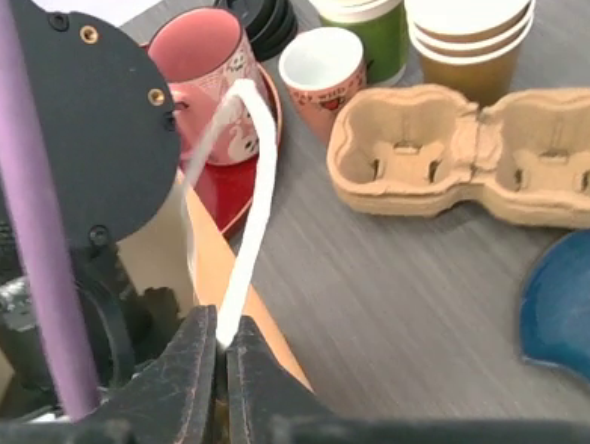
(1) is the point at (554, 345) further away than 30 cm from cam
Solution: Yes
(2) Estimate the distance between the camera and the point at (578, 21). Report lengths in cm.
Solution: Seen from the camera, the point at (578, 21) lies at a depth of 56.6 cm.
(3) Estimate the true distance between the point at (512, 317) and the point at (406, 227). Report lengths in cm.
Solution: The estimated distance from the point at (406, 227) to the point at (512, 317) is 10.8 cm.
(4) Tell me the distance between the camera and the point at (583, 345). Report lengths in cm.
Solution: Relative to the camera, the point at (583, 345) sits at a depth of 39.7 cm.
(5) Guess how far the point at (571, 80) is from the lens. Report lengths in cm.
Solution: From the lens, the point at (571, 80) is about 53.4 cm away.
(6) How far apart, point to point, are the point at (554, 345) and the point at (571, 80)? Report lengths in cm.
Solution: Straight-line distance, the point at (554, 345) to the point at (571, 80): 25.1 cm.
